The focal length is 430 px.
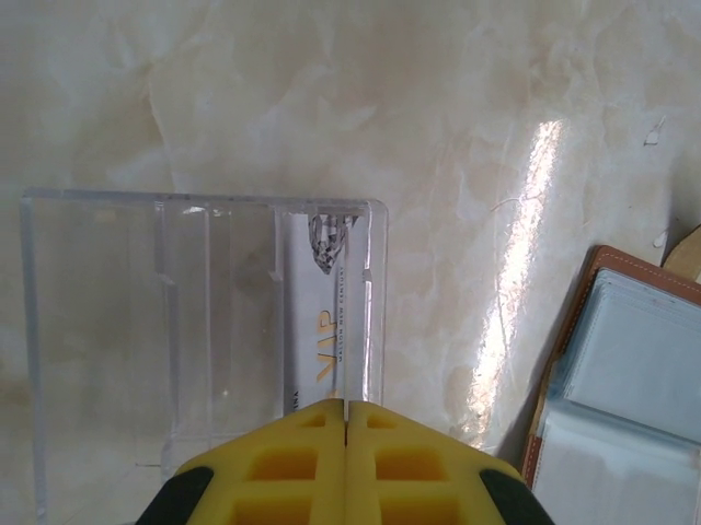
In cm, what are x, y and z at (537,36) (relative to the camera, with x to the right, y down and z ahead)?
(9.0, -10.6, 19.7)

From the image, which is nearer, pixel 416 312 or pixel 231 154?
pixel 231 154

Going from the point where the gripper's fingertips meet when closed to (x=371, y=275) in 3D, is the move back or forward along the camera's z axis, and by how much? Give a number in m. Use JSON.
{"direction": "forward", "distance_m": 0.101}

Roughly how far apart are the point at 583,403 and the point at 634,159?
123 mm

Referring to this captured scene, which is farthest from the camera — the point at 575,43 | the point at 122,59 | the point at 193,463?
the point at 575,43

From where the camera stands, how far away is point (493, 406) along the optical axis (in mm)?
213

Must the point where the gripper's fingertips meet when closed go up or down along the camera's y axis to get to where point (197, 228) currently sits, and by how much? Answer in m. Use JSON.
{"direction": "up", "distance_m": 0.050}

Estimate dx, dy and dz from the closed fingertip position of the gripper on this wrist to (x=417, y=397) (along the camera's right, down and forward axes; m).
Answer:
(0.035, 0.029, 0.112)

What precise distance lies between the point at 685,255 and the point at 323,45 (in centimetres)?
20.6

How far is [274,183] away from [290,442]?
5.21 inches

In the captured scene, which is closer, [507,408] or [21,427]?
[21,427]

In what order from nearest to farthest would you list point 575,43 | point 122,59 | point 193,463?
1. point 193,463
2. point 122,59
3. point 575,43

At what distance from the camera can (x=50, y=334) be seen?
177 mm

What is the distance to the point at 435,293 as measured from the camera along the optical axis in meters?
0.20

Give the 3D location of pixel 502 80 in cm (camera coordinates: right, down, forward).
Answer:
(7.3, -8.5, 19.6)

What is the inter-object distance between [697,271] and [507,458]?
13.7cm

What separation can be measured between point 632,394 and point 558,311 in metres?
0.05

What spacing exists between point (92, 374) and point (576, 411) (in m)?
0.22

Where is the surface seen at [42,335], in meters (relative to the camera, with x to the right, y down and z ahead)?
(-0.125, 0.029, 0.176)

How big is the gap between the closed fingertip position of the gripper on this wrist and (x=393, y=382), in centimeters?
11.4

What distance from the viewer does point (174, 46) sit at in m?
0.17

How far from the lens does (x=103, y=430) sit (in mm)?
184

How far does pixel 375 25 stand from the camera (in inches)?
7.28

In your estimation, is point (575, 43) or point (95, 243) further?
point (575, 43)

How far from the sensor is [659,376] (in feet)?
0.69

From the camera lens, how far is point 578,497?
206 millimetres

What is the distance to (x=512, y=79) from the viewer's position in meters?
0.20
